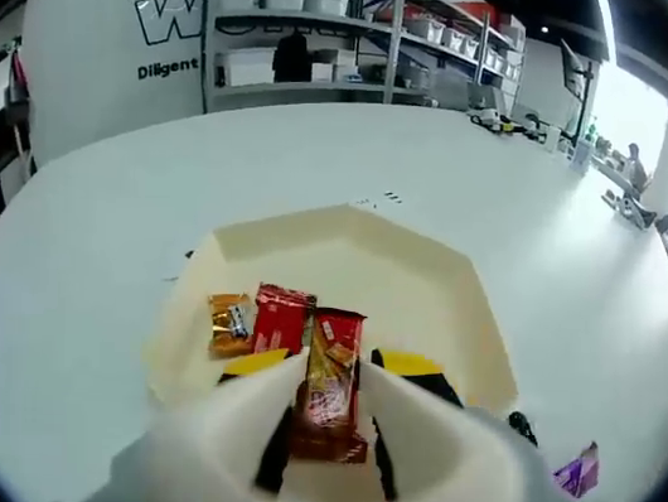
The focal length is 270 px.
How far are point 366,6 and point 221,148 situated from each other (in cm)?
267.0

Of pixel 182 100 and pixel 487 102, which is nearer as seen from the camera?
pixel 182 100

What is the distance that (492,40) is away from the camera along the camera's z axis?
93.95 inches

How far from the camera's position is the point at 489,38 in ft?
7.614

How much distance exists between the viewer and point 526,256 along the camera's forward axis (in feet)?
0.778

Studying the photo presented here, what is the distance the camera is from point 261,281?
0.180 meters

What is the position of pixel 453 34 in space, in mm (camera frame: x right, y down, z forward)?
(1221, -2134, 1803)

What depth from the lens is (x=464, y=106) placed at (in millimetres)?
2230

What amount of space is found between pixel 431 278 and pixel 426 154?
1.090 ft

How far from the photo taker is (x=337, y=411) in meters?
0.103

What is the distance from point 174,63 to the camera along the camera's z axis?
1407 millimetres

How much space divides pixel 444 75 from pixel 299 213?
298.8cm

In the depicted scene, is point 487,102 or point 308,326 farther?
point 487,102

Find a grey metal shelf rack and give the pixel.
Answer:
(337, 25)

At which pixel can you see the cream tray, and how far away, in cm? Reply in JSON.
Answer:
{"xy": [450, 261], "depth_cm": 18.0}

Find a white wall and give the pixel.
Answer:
[110, 57]

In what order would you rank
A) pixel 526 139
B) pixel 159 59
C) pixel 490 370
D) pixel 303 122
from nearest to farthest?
pixel 490 370 < pixel 303 122 < pixel 526 139 < pixel 159 59

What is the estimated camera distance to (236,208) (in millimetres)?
258

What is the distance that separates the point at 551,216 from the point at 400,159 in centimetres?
27.7

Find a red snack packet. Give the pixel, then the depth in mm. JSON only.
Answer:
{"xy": [332, 387], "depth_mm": 113}

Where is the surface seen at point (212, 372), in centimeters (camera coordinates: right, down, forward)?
(-6.6, 6.8, 12.4)
